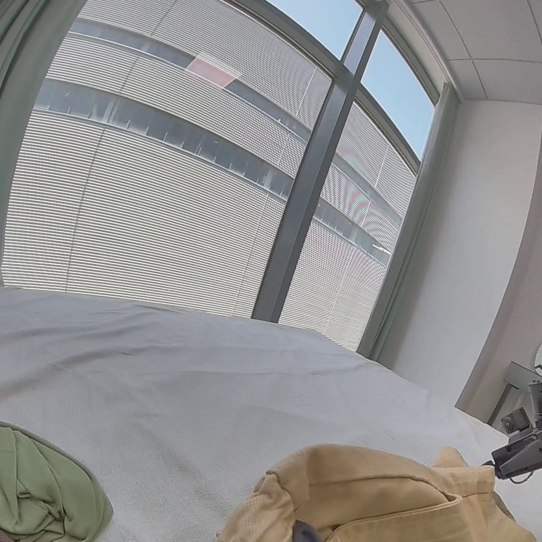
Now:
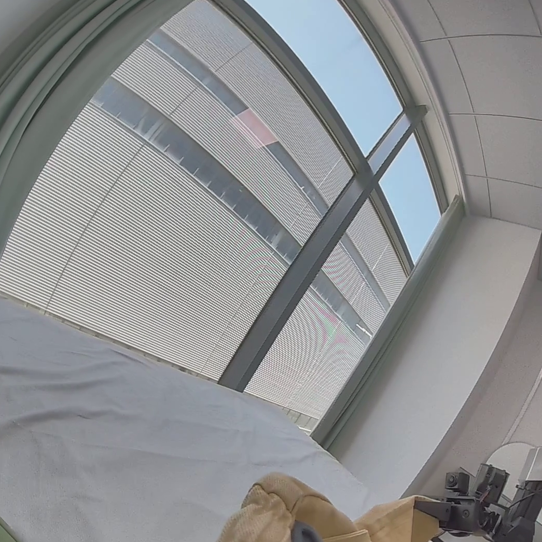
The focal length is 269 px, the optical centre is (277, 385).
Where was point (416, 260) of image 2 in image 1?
[420, 157]
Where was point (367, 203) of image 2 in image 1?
[355, 106]
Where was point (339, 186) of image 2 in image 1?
[317, 106]
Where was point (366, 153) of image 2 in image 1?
[339, 56]
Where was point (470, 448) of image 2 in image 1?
[518, 340]
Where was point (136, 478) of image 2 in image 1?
[197, 394]
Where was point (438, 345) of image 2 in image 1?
[463, 241]
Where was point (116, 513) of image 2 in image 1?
[184, 424]
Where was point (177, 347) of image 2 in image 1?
[202, 295]
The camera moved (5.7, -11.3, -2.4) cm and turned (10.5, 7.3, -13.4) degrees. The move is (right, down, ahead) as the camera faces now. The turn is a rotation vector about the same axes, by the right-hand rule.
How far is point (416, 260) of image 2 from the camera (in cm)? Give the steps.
Match in image 1: (420, 157)
Lens distortion: too large to triangulate
Depth ≈ 211.7 cm
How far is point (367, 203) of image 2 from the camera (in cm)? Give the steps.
Match in image 1: (355, 106)
Lens distortion: too large to triangulate
Depth ≈ 158.9 cm
